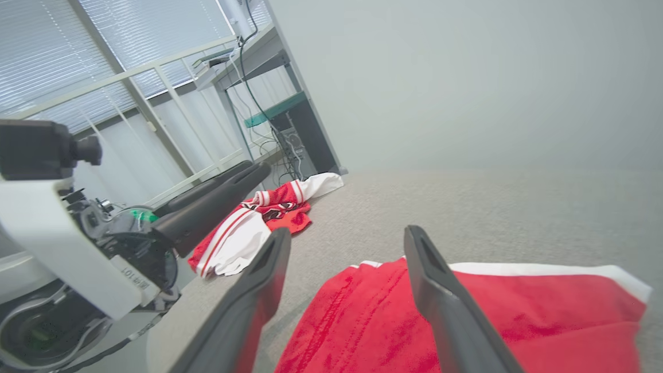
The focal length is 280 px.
Tell me which of pixel (213,23) and the small label at (130,272) sits nearer to the lens. small label at (130,272)
Tell me which of pixel (168,4) and pixel (491,113) sits nearer to the lens. pixel (491,113)
Tell me which of pixel (640,253) and pixel (367,47) sits nearer to the lens. pixel (640,253)
